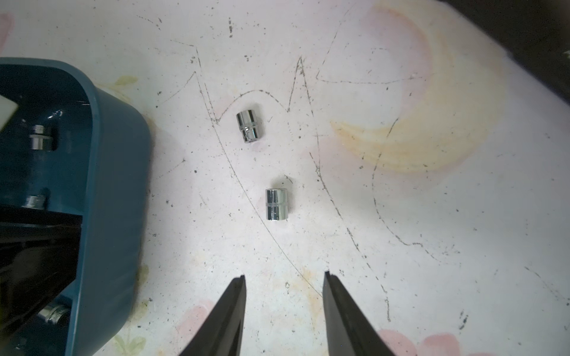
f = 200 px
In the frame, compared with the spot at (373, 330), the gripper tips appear higher.
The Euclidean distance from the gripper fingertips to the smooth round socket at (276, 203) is 8.4 cm.
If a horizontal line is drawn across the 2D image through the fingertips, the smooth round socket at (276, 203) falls above it.
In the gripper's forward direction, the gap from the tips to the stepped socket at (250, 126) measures 11.7 cm.
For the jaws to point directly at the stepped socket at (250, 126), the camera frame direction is up.
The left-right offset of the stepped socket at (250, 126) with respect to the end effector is 3.0 cm left.
